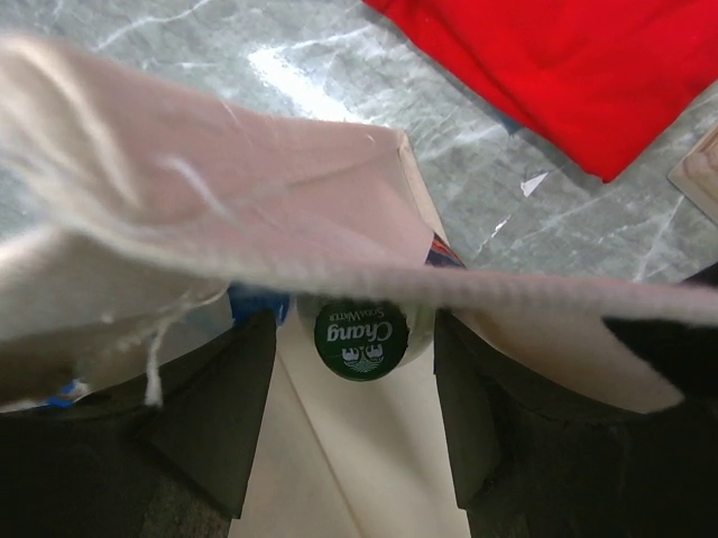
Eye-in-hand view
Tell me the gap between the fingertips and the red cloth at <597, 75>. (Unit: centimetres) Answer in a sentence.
Distance is 19.0 centimeters.
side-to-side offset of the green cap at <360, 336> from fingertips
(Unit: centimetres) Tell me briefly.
From here, 0.3 centimeters to the right.
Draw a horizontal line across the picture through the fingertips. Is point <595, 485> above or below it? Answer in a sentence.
Point <595, 485> appears below the fingertips in the picture.
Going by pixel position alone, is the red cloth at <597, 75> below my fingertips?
No.
